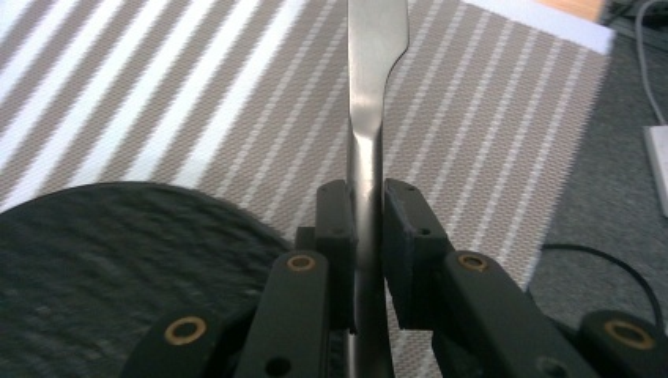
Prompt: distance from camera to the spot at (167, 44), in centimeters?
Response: 17.6cm

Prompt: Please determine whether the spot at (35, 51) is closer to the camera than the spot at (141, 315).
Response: no

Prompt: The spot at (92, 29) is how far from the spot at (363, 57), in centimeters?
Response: 15.7cm

